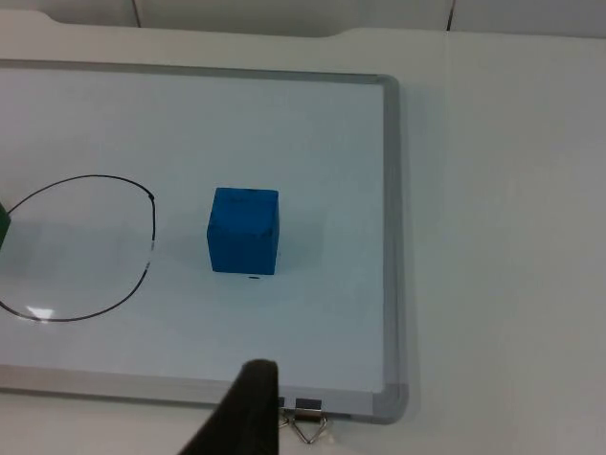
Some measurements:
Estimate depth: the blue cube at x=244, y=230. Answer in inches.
17.0 in
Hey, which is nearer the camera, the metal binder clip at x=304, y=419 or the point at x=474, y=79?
the metal binder clip at x=304, y=419
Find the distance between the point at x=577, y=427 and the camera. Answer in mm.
385 mm
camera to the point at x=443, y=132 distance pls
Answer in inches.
23.0 in
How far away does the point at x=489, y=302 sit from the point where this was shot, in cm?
45.1 cm
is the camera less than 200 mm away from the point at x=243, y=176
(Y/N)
N
